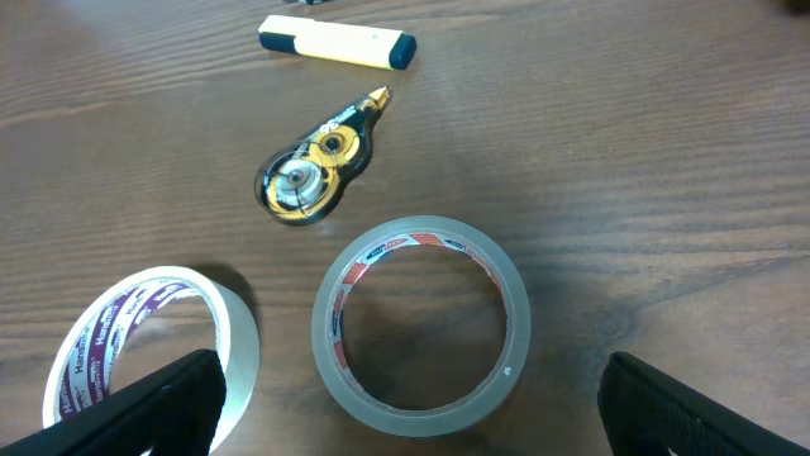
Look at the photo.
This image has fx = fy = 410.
<question>If the white tape roll at (77, 386) were moved halfway toward the grey tape roll at (423, 229), would it then be left of the grey tape roll at (423, 229) in the camera's view?
a. yes
b. no</question>
<answer>a. yes</answer>
<question>Approaching the grey tape roll at (423, 229) to sweep it over to the white tape roll at (77, 386): come at it from the right or left, in camera terms?
a. left
b. right</question>
<answer>b. right</answer>
<question>Treating the image as a 2D array with row 0 at the bottom, is the grey tape roll at (423, 229) in a higher-numbered row than the white tape roll at (77, 386)?
a. no
b. yes</question>
<answer>b. yes</answer>
<question>If a gradient fades the image to black at its top edge, which of the grey tape roll at (423, 229) or the white tape roll at (77, 386) would be dimmed more?
a. the grey tape roll
b. the white tape roll</question>
<answer>a. the grey tape roll</answer>
